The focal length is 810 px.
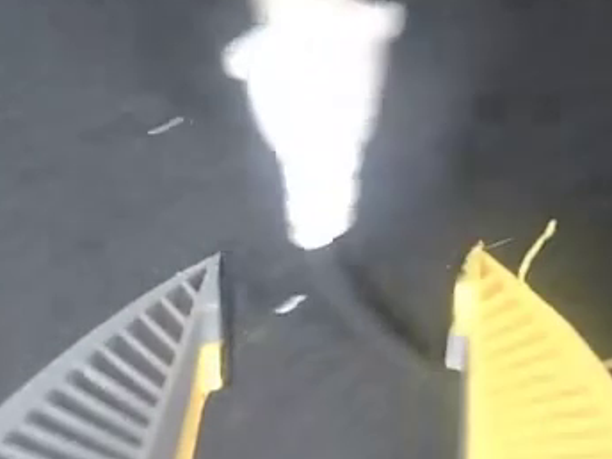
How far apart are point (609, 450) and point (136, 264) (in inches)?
3.53

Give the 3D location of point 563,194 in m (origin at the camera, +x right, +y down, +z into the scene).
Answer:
(0.045, -0.006, 0.142)

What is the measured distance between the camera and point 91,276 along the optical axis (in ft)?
0.493

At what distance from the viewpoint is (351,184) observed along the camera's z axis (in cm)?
14.1

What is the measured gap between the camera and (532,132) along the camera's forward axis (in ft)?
0.449

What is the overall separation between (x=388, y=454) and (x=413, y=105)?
75mm

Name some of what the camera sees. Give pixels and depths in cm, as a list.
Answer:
- white two-prong plug [317, 80]: 13.1 cm

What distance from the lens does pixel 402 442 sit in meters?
0.168

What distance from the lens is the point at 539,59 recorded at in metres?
0.131

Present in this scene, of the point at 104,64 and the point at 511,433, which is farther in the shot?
the point at 104,64

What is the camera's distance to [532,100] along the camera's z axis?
0.134 metres

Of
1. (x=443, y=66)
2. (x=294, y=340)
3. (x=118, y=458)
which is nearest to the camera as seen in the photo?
(x=118, y=458)

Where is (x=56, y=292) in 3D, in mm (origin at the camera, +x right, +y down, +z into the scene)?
(-46, 12, 152)

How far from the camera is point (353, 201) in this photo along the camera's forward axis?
0.470 feet

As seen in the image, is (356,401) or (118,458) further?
(356,401)

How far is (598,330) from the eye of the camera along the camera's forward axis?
0.507 feet

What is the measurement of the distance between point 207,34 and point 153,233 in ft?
0.125
